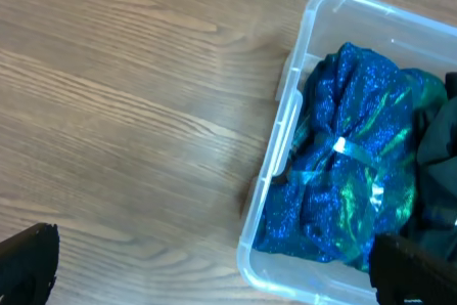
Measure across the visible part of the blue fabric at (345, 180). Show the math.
Actual span ≈ 20.6 cm
Opposite edges: (320, 261), (385, 58)
Apparent span = sqrt((385 - 320)^2 + (261 - 58)^2) = 213 px
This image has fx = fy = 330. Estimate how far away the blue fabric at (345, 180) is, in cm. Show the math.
Depth = focal length * actual span / apparent span = 330 * 20.6 / 213 = 31.9 cm
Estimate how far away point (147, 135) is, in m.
0.412
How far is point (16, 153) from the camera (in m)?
0.400
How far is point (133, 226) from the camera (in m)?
0.400
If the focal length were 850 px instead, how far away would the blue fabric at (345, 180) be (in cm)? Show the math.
Depth = focal length * actual span / apparent span = 850 * 20.6 / 213 = 82.2 cm
